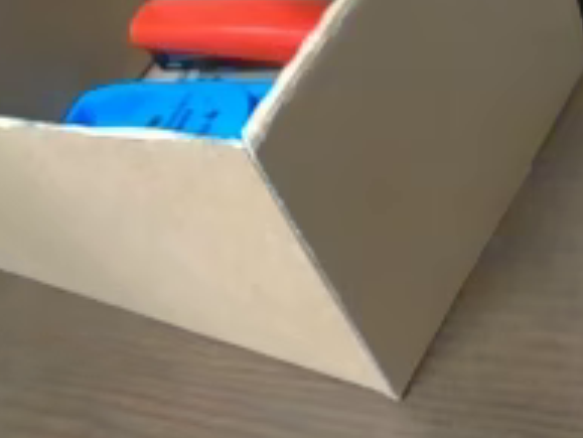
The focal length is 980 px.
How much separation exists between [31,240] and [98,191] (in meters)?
0.075

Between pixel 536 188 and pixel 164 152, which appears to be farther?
pixel 536 188

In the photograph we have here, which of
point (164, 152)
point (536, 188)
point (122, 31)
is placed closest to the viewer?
point (164, 152)

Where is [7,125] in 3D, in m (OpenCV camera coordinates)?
(-0.073, -0.024, 0.250)

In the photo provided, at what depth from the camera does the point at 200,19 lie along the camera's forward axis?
1.185 ft

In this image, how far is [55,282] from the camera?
34.9 centimetres

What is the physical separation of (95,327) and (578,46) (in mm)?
180

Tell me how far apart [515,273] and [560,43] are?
73 millimetres

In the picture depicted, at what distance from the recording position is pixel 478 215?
0.919ft

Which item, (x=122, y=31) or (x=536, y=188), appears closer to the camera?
(x=536, y=188)

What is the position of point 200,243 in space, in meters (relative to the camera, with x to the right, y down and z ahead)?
(-0.024, 0.006, 0.252)

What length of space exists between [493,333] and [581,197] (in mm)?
50

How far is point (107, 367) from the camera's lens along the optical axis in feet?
1.040

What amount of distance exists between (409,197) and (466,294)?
0.153 ft

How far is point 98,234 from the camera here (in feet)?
0.935

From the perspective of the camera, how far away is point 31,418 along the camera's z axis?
0.315 metres

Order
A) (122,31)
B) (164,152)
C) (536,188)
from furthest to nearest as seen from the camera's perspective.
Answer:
(122,31)
(536,188)
(164,152)

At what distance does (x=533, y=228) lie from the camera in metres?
0.288

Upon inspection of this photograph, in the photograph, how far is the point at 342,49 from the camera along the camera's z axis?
0.217 meters

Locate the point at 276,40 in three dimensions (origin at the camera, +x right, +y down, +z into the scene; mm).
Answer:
(-6, -61, 343)

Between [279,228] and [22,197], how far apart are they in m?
0.107

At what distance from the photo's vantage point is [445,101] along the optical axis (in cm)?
25.4
